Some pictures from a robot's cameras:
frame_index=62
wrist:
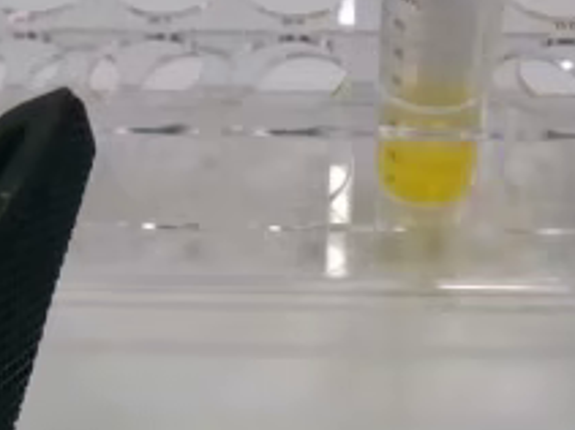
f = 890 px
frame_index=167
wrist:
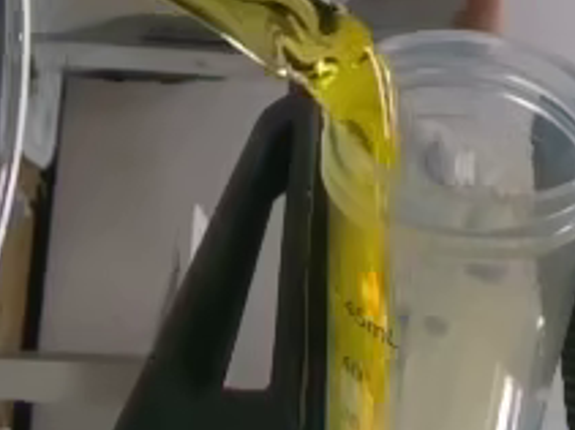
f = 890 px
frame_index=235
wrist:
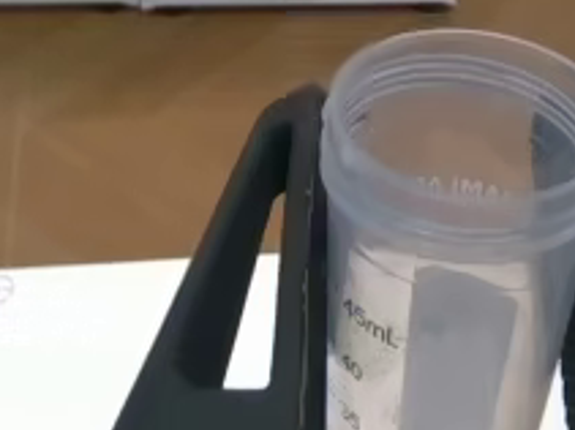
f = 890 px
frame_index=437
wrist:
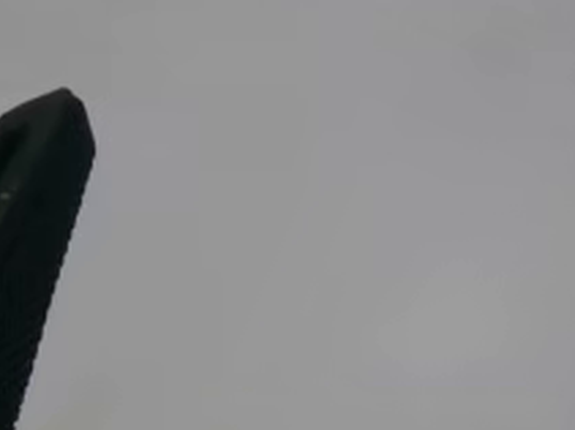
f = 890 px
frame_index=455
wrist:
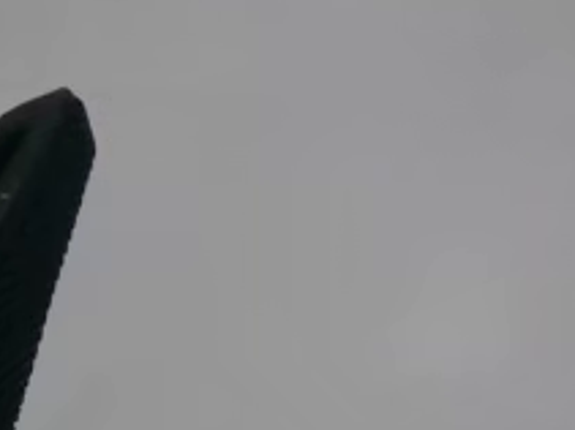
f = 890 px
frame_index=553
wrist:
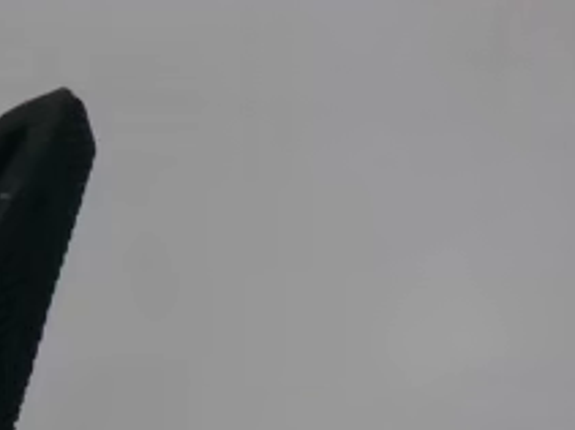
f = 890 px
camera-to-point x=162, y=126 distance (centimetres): 32.5
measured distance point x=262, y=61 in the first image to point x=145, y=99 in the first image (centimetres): 3.4
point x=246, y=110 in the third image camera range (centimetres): 146.3
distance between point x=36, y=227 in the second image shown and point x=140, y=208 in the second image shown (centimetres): 37.0
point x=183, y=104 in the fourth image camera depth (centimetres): 33.2
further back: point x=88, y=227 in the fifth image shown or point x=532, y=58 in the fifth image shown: point x=532, y=58 in the fifth image shown
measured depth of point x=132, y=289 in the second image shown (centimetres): 327.5
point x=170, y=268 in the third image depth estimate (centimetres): 32.3
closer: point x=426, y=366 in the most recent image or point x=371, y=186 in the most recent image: point x=426, y=366 in the most recent image
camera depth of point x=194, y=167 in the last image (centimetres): 31.3
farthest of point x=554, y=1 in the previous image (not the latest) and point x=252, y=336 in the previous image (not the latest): point x=554, y=1 in the previous image (not the latest)
